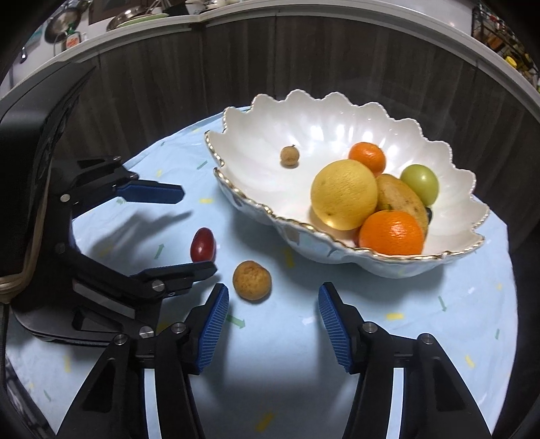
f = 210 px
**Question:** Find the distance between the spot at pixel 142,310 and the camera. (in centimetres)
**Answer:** Approximately 8.5 centimetres.

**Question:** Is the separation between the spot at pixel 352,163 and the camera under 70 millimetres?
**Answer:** No.

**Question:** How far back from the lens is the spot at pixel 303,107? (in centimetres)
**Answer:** Approximately 25.3 centimetres.

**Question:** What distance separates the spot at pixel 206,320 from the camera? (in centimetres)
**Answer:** Approximately 8.2 centimetres.

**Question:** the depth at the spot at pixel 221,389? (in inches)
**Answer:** Approximately 3.9 inches.

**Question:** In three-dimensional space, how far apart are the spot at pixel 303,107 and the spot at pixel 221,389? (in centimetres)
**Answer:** Approximately 32.2 centimetres.

